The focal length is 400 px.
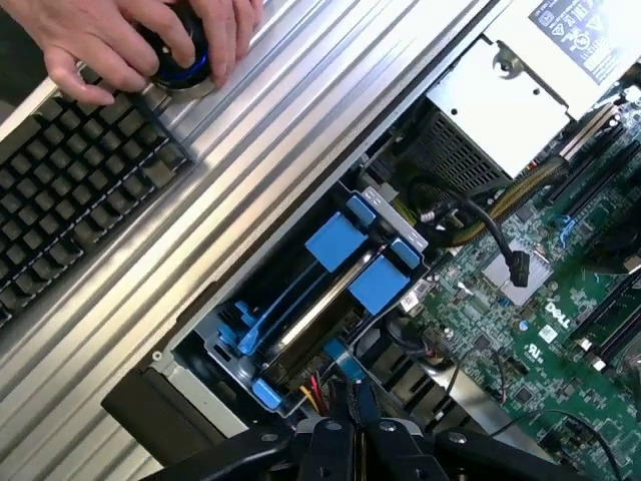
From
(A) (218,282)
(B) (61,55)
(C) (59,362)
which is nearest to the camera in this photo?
(A) (218,282)

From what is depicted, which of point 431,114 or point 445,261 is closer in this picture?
point 431,114

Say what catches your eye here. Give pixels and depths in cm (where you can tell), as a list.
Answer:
- black keyboard [70,189]: 33.3 cm
- blue ring [199,65]

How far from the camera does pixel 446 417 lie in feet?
0.877

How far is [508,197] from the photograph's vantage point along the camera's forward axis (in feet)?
0.860

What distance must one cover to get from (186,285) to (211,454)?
0.963 feet

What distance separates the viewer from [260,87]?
0.369 metres

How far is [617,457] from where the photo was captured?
33.9 centimetres

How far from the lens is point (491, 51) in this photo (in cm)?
19.7

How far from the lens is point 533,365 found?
1.115 feet

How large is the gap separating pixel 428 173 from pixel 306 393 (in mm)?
169

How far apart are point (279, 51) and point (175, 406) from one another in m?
0.317

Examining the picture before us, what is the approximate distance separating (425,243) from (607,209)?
0.239 meters

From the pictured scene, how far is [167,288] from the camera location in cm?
36.9

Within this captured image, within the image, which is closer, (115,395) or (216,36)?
(115,395)

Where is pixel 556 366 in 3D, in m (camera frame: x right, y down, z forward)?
(0.206, 0.105, 0.339)

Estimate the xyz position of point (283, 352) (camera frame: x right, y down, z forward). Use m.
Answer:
(-0.019, 0.058, 0.212)

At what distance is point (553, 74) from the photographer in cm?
19.5
